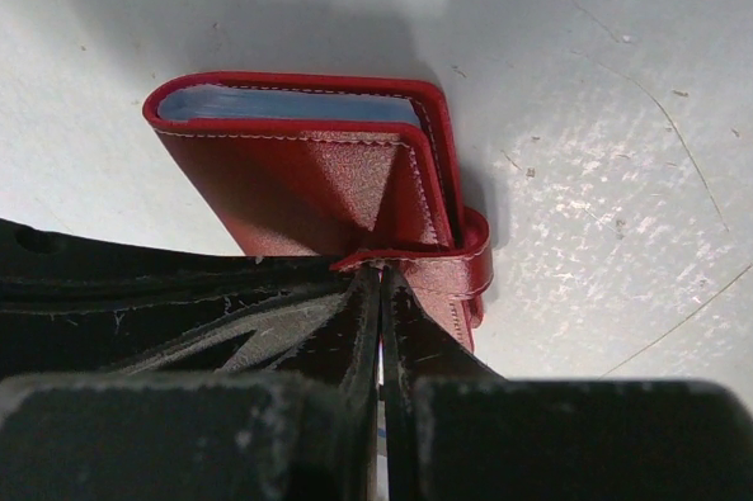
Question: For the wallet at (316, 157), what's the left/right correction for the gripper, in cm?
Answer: 1.5 cm left

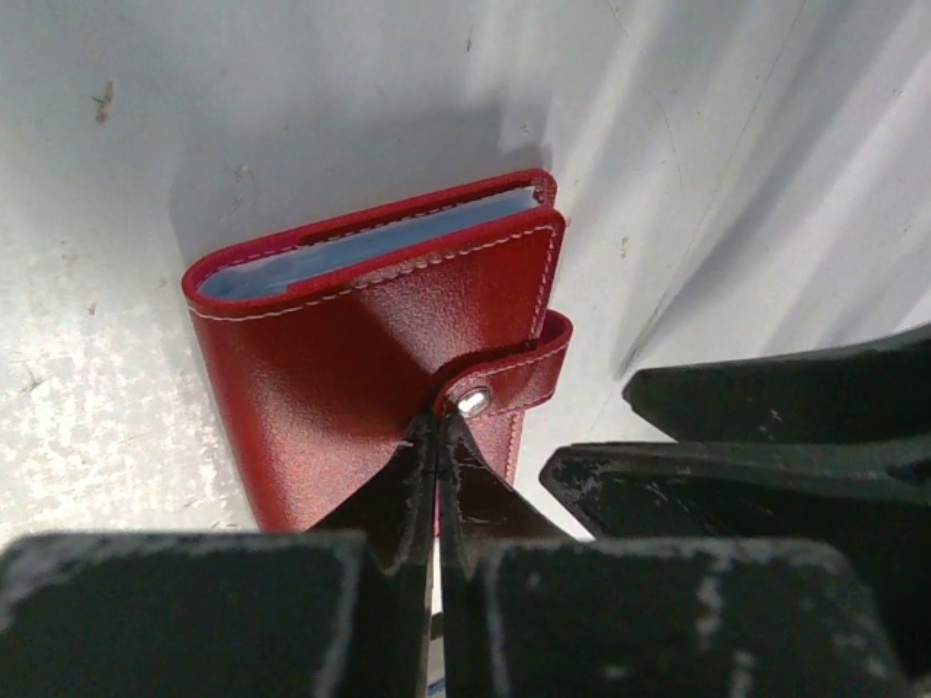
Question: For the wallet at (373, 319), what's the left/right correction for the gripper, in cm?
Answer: 1.2 cm left

